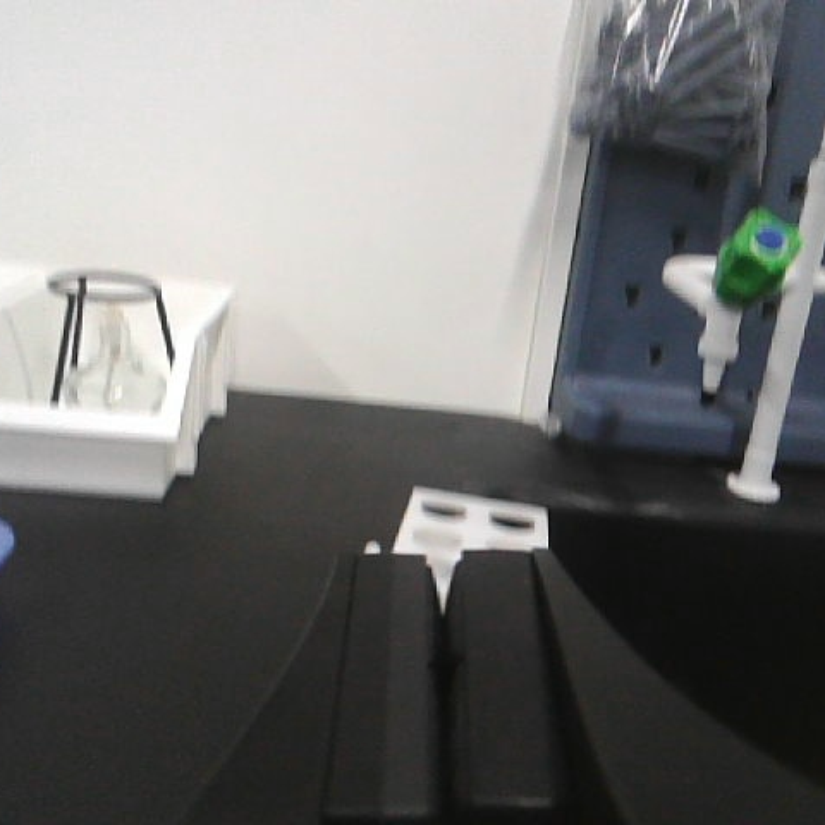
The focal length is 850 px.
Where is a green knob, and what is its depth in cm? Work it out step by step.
Position in the image: (760, 250)
Edge pixels: (727, 303), (779, 219)
Apparent size = √((779 − 727)² + (303 − 219)²) = 99 px
True size ≈ 5.8 cm
Distance from the camera = focal length × true size / apparent size = 850 × 5.8 / 99 = 49.8 cm
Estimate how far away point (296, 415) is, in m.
0.81
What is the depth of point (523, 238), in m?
0.83
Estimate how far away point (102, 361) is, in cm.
65.7
